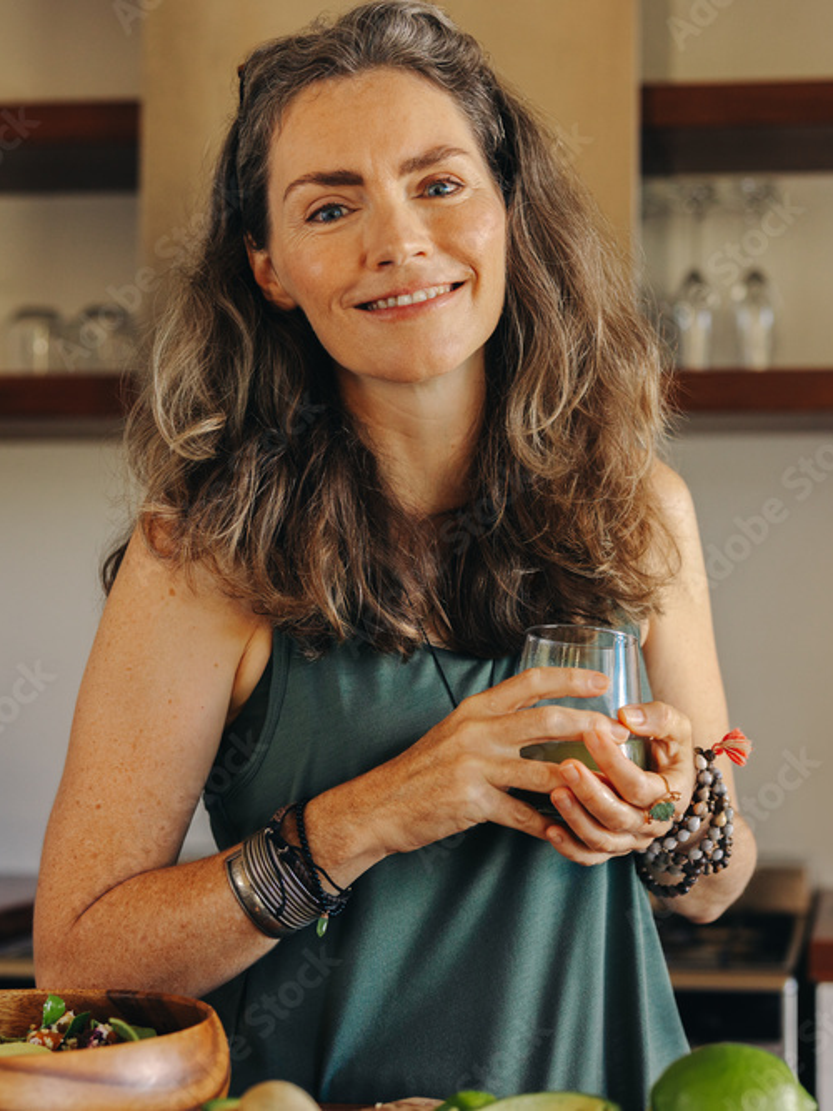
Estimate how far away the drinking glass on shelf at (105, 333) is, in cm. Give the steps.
Edge pixels: (67, 340), (135, 340)
Actual size ≈ 12.5 cm
Size in the image = 135 - 67 = 68 px
Focal length ≈ 1360 px
Depth = focal length × actual size / size in the image = 1360 × 12.5 / 68 = 250.0 cm
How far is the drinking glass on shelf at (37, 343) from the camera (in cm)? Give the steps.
Edge pixels: (34, 305), (34, 372)
Actual size ≈ 12.9 cm
Size in the image = 372 - 305 = 67 px
Depth = focal length × actual size / size in the image = 1360 × 12.9 / 67 = 261.9 cm
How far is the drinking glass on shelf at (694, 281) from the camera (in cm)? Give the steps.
Edge pixels: (701, 182), (688, 369)
Actual size ≈ 33.2 cm
Size in the image = √((701 - 688)² + (369 - 182)²) = 187 px
Depth = focal length × actual size / size in the image = 1360 × 33.2 / 187 = 241.5 cm
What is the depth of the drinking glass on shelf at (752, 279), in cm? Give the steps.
Edge pixels: (757, 178), (752, 368)
Actual size ≈ 34.2 cm
Size in the image = √((757 - 752)² + (368 - 178)²) = 190 px
Depth = focal length × actual size / size in the image = 1360 × 34.2 / 190 = 244.8 cm
